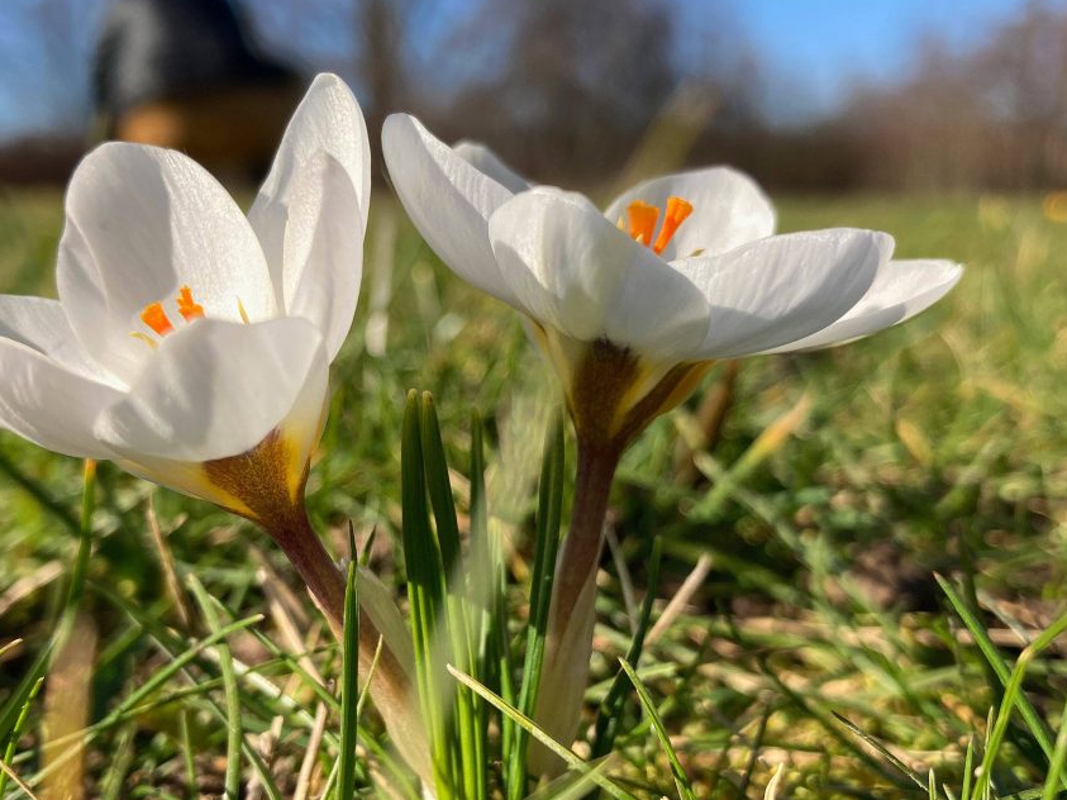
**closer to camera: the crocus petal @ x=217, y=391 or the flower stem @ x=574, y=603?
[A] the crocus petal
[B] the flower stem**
A

